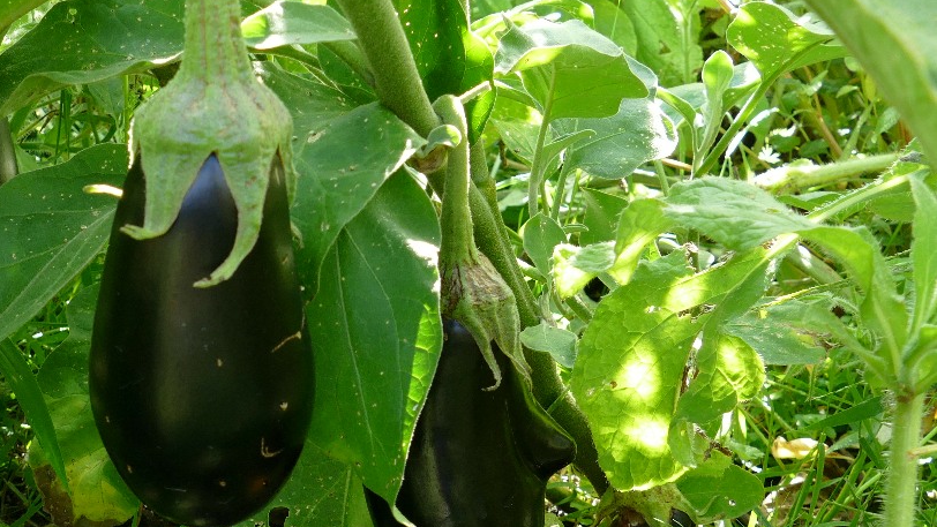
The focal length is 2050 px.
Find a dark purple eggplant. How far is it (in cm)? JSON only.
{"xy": [201, 356], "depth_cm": 68.9}
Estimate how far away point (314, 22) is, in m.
0.720
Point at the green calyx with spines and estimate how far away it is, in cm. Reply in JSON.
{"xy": [469, 265], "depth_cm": 77.5}
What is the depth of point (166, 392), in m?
0.697
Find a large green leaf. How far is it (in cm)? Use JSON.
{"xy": [376, 333], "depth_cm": 72.9}
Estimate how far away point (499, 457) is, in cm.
78.4
